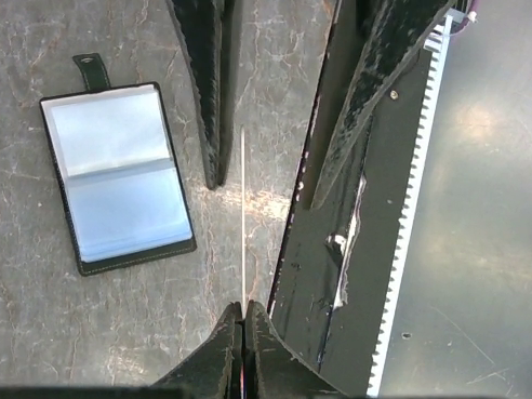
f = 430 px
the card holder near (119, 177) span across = 0.102 metres
